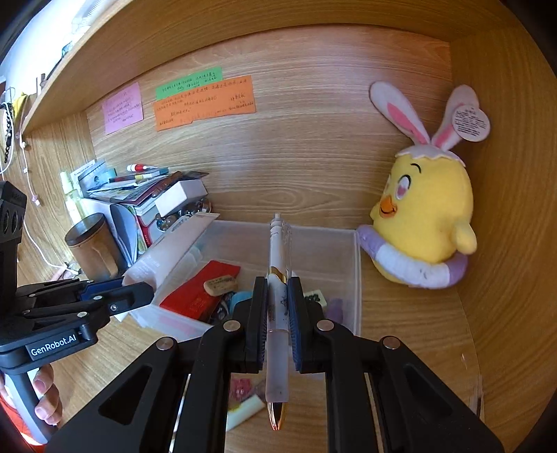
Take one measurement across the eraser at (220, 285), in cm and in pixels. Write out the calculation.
Physical size ≈ 4.4 cm
Edges: (204, 290), (237, 281)
Size in the image = √((237 − 204)² + (290 − 281)²) = 34 px
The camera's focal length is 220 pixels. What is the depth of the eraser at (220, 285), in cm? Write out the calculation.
Distance from the camera = focal length × physical size / size in the image = 220 × 4.4 / 34 = 28.5 cm
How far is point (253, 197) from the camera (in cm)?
38.6
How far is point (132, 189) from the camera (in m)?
0.305
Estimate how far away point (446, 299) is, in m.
0.215
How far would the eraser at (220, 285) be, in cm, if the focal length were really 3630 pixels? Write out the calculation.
Distance from the camera = focal length × physical size / size in the image = 3630 × 4.4 / 34 = 469.8 cm
